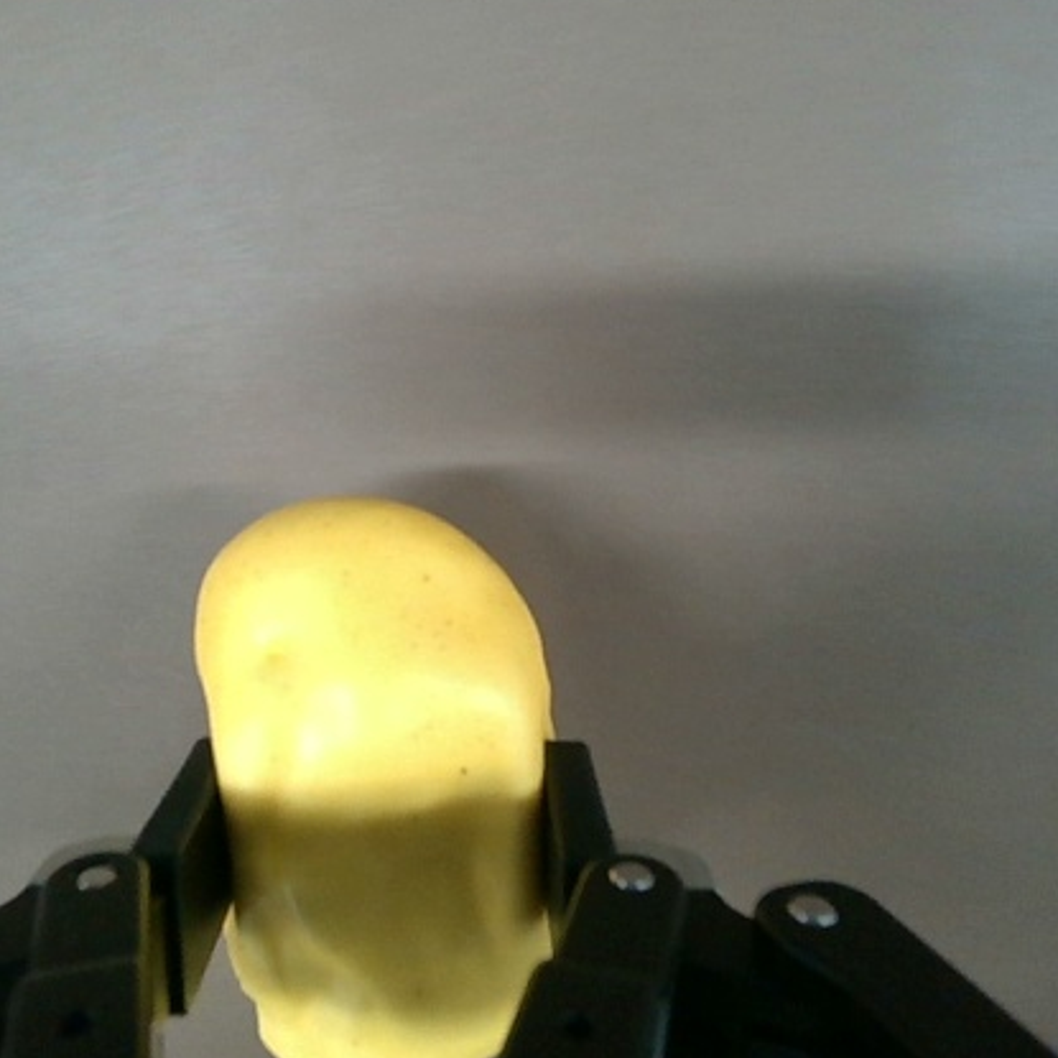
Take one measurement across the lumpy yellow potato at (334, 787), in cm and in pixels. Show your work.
Real size ≈ 4.5 cm
Endpoints: (222, 800), (542, 765)
Apparent size = √((542 − 222)² + (800 − 765)²) = 322 px
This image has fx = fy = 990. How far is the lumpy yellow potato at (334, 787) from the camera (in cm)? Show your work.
Depth = focal length × real size ÷ apparent size = 990 × 4.5 ÷ 322 = 13.8 cm
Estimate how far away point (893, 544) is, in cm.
19.3
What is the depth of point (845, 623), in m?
0.20
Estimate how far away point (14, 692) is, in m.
0.21
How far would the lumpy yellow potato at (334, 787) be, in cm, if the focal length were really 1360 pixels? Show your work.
Depth = focal length × real size ÷ apparent size = 1360 × 4.5 ÷ 322 = 19.0 cm
